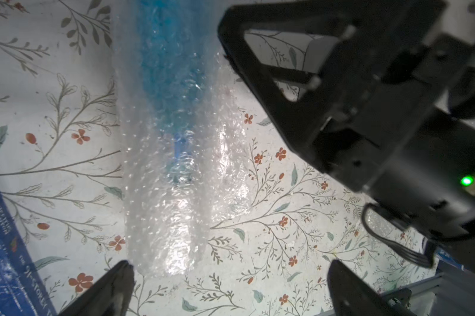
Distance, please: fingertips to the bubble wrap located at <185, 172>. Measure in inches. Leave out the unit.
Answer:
3.0
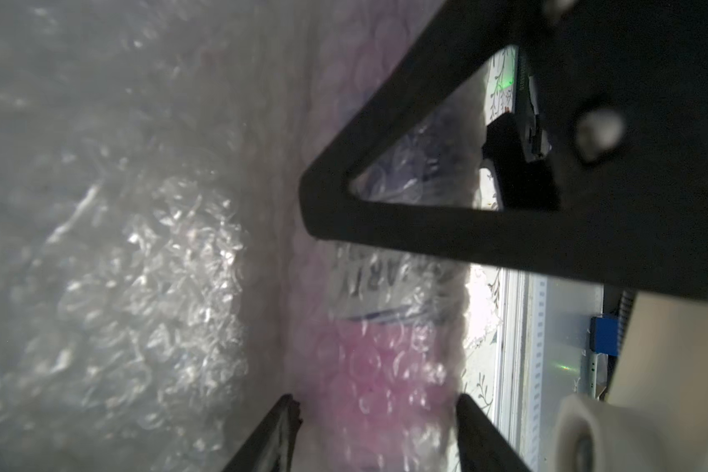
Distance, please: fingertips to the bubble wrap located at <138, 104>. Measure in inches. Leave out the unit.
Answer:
4.4
